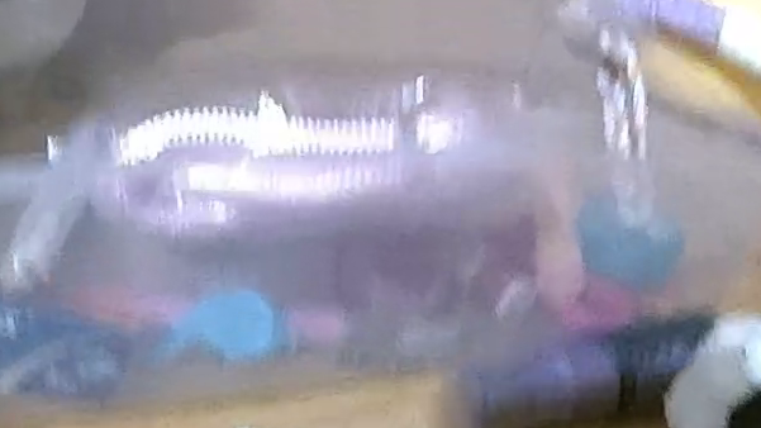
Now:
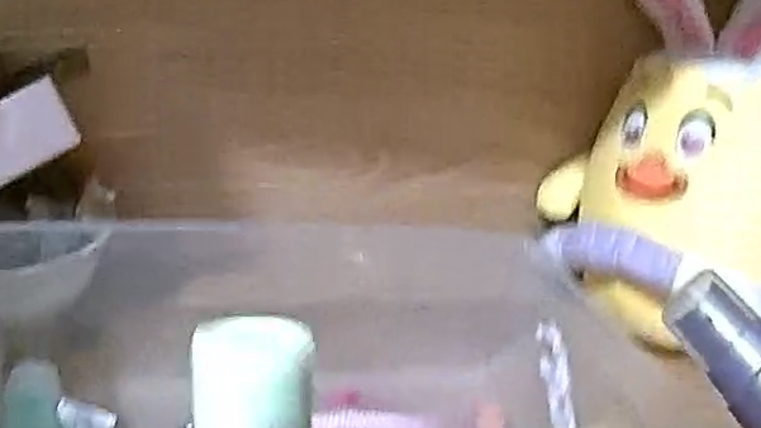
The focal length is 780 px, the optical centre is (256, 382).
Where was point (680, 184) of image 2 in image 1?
out of view
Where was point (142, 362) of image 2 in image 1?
[134, 104]
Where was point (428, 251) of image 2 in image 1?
out of view
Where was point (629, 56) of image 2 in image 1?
out of view
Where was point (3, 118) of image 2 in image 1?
out of view
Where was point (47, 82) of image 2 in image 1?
out of view
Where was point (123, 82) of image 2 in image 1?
out of view
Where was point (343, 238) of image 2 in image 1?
out of view
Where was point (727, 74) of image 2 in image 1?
out of view
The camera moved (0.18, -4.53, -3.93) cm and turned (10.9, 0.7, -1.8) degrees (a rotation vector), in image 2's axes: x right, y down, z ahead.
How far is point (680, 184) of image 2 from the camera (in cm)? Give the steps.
Match in image 1: out of view, so can't triangulate
Depth by eye: about 36.2 cm
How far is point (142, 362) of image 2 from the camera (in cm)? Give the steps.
Match in image 1: (134, 104)
Lens distortion: too large to triangulate
Depth by eye: about 34.5 cm
